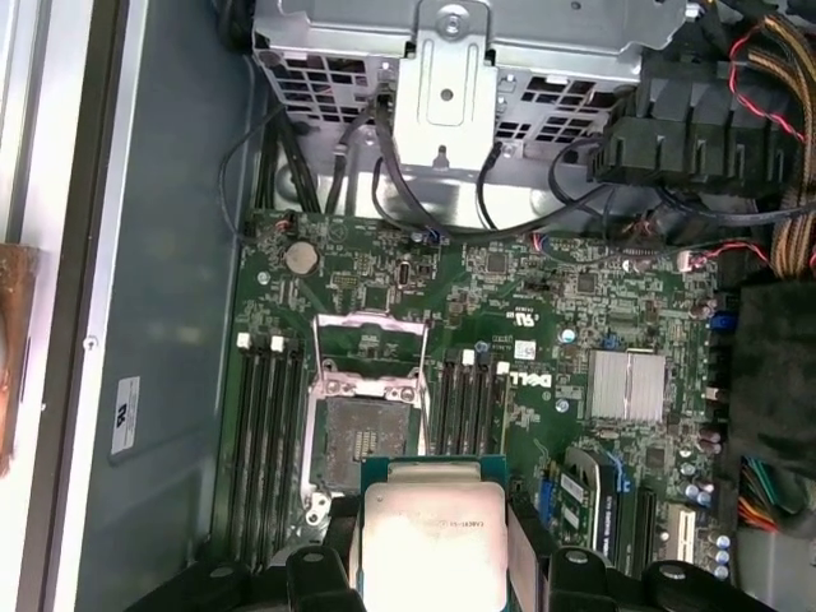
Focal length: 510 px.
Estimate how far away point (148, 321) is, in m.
0.218
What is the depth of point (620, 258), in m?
0.322
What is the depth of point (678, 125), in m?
0.249
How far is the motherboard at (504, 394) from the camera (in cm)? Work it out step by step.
True size ≈ 30.1 cm
Edge pixels: (226, 389), (704, 399)
Apparent size = √((704 − 226)² + (399 − 389)²) = 478 px
Distance = focal length × true size / apparent size = 510 × 30.1 / 478 = 32.1 cm
